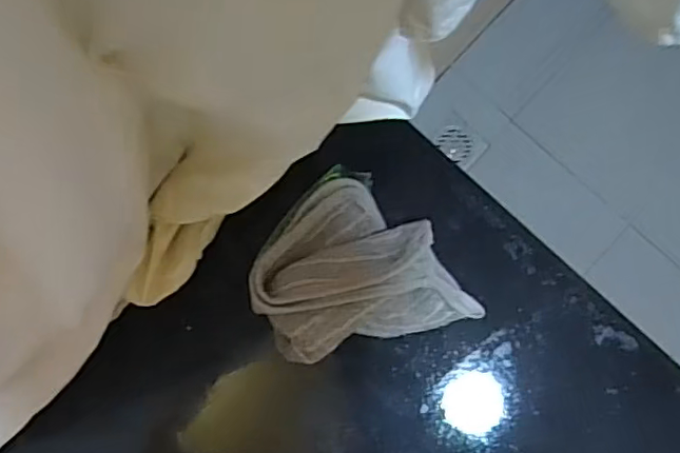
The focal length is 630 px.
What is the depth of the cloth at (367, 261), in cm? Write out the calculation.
Endpoints: (250, 273), (484, 314)
Physical size ≈ 15.1 cm
Size in the image = √((484 − 250)² + (314 − 273)²) = 238 px
Depth = focal length × physical size / size in the image = 630 × 15.1 / 238 = 40.0 cm
